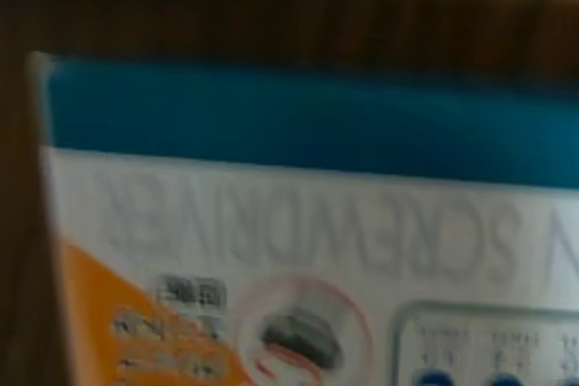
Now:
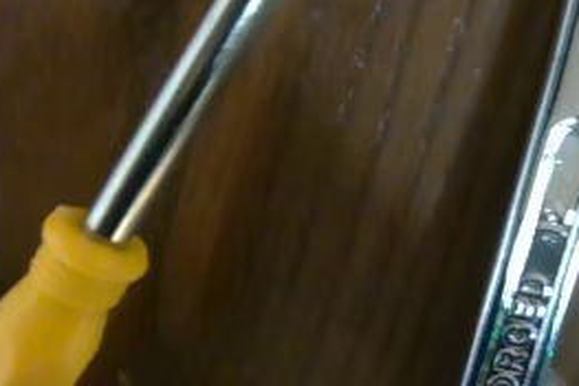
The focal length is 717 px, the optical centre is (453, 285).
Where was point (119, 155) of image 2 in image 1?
out of view
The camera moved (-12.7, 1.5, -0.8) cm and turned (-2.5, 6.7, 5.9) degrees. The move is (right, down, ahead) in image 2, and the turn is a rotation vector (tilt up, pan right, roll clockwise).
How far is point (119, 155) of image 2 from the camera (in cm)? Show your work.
Match in image 1: out of view, so can't triangulate
Estimated depth: about 7.8 cm
